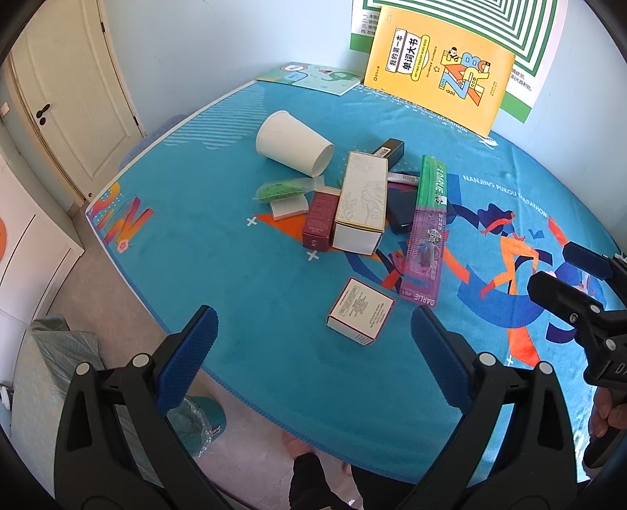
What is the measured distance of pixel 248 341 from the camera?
0.682 feet

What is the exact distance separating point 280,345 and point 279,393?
4.6 cm

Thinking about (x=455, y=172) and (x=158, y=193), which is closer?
(x=158, y=193)

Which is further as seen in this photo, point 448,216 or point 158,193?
point 158,193

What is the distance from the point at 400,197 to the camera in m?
0.28

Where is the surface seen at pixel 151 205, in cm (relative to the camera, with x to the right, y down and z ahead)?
(-24.0, -5.8, 29.3)

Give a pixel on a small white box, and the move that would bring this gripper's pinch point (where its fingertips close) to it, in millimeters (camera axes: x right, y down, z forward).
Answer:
(360, 312), offset (36, 19, 54)

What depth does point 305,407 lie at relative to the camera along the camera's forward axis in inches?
7.00

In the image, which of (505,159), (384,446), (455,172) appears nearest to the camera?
(384,446)

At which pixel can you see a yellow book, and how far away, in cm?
(436,64), 37.1 cm

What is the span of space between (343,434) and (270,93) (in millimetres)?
598

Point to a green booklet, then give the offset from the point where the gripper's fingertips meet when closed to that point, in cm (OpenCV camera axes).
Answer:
(312, 76), offset (-0.7, -46.5, 38.1)

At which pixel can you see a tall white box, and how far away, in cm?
(363, 204), 23.0 cm

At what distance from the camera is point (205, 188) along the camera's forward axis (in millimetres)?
306

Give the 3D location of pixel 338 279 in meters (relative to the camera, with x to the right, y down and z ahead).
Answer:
(0.024, 0.035, 0.242)

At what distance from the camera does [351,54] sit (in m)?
0.50

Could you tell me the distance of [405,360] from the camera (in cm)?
19.9

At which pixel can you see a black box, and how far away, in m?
[390,149], 0.310 m

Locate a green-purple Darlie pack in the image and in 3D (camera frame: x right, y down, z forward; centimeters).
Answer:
(426, 231), at (12.3, -1.5, 24.7)

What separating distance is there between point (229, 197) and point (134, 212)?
0.16 metres

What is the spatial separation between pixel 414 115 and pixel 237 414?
3.643 feet

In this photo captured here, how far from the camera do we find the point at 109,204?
0.30m

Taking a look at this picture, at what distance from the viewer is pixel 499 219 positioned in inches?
11.35
